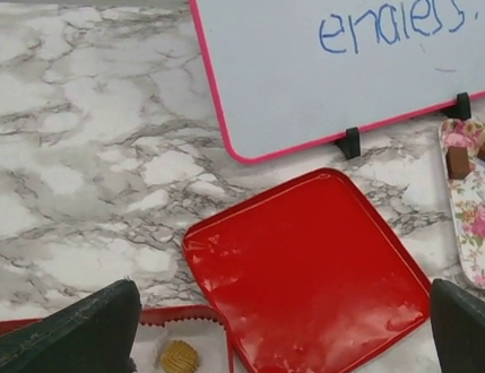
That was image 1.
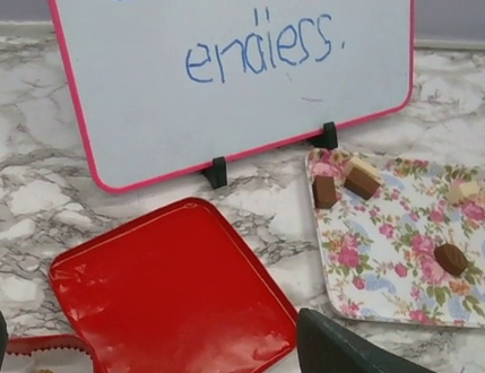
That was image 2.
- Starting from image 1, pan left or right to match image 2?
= right
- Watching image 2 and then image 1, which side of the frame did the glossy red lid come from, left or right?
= left
